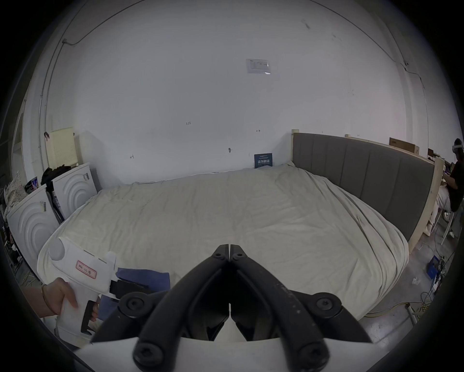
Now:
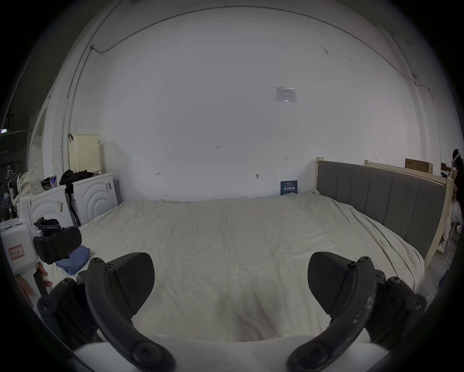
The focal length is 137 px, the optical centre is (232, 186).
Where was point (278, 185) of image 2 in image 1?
[252, 158]
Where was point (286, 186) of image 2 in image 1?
[260, 159]
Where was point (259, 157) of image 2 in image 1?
[230, 131]
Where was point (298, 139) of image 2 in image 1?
[271, 111]
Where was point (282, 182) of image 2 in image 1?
[256, 155]
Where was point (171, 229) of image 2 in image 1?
[141, 209]
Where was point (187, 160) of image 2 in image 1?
[158, 139]
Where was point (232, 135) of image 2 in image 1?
[201, 110]
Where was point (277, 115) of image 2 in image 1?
[248, 87]
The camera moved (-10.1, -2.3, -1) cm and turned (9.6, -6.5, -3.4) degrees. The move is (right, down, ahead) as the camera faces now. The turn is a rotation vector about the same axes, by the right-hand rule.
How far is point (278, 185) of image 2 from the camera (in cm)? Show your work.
In image 1: (252, 158)
Lens distortion: small
Corrected for the turn = (252, 158) rotated by (-9.6, 6.5, 3.4) degrees = (269, 183)
Disparity in x = 269 - 278 = -9 px, too small to triangulate
Estimated depth ≈ 124.9 cm
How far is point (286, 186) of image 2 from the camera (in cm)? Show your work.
In image 1: (260, 159)
Lens distortion: small
Corrected for the turn = (260, 159) rotated by (-9.6, 6.5, 3.4) degrees = (277, 184)
Disparity in x = 277 - 286 = -9 px, too small to triangulate
Estimated depth ≈ 124.9 cm
